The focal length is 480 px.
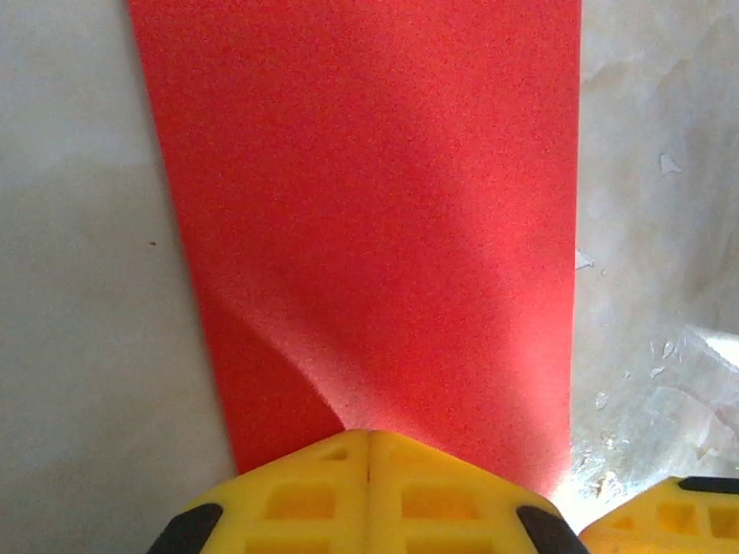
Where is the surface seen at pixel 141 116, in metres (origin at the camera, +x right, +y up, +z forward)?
(-0.029, 0.021, 0.061)

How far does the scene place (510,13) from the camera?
0.10m

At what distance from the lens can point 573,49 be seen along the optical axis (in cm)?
11.1

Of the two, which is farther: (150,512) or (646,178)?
(646,178)

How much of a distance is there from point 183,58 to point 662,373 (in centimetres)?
19.4

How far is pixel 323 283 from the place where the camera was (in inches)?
3.23

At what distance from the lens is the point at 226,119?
0.07 meters

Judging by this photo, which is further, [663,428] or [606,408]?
[663,428]

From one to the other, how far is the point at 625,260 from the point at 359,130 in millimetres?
105

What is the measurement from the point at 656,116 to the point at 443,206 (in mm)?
90

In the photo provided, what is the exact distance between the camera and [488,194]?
10.3cm

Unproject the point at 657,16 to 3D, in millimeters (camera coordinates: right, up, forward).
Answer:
(79, 71, 130)

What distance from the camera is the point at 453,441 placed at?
0.366 ft

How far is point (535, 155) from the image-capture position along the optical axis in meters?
0.11

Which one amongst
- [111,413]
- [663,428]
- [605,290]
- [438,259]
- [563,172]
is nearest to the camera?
[111,413]

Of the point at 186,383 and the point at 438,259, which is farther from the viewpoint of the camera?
the point at 438,259

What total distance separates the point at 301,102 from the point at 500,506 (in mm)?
65

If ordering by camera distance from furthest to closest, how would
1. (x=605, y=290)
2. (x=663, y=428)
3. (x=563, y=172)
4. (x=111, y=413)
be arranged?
(x=663, y=428) > (x=605, y=290) > (x=563, y=172) > (x=111, y=413)

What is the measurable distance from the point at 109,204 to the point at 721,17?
188mm

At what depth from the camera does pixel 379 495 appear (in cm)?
6.7

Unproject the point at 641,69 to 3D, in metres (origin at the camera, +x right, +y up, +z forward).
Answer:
(0.075, 0.057, 0.130)

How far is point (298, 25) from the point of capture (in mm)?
71

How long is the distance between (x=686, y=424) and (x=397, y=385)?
0.18 metres
